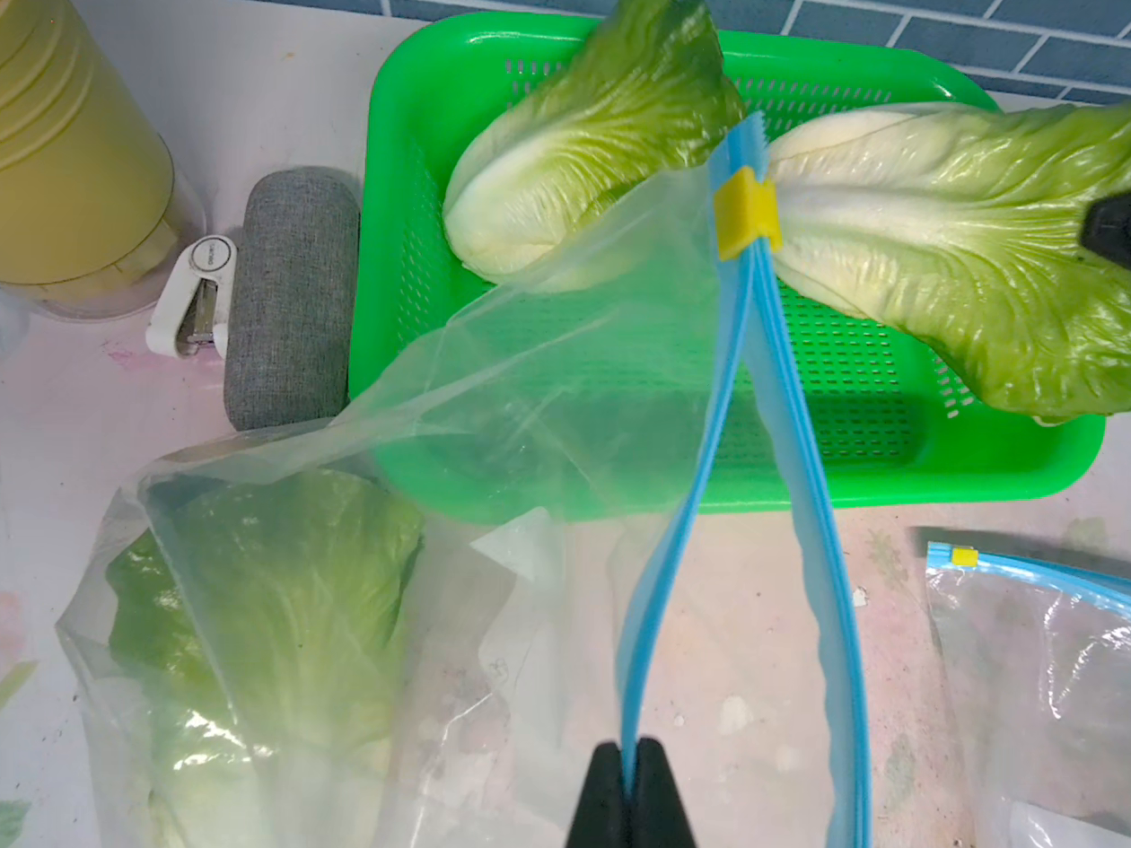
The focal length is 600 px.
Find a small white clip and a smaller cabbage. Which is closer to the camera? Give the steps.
Small white clip: pixel (189, 320), depth ≈ 33.4 cm
Smaller cabbage: pixel (632, 115), depth ≈ 28.2 cm
Depths: 28.2 < 33.4
Answer: smaller cabbage
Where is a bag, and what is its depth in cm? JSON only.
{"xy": [374, 605], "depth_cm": 26.2}
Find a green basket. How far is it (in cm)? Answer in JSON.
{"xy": [913, 444], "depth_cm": 38.3}
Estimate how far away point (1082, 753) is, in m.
0.35
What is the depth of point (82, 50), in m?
0.26
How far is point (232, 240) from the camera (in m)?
0.37
